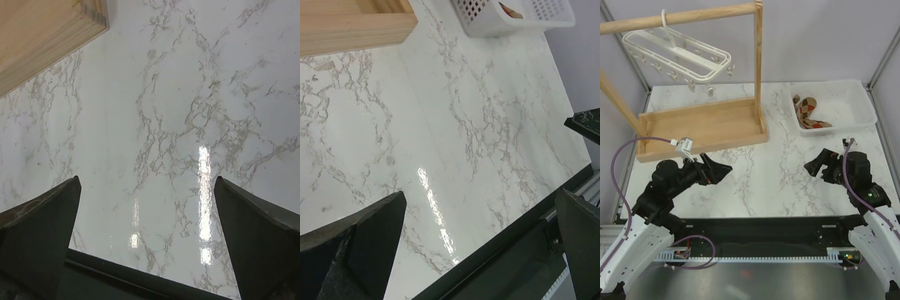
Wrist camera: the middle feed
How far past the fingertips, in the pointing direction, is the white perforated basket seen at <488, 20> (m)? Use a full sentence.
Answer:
Counting only the direction the gripper points, the white perforated basket seen at <488, 20> is ahead of the jaw tips by 0.389 metres.
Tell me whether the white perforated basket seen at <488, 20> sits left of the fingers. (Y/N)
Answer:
N
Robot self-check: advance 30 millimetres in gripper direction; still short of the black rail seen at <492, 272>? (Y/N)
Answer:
Y
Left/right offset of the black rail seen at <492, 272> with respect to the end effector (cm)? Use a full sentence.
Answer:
The side offset from the fingertips to the black rail seen at <492, 272> works out to 1.7 centimetres right.
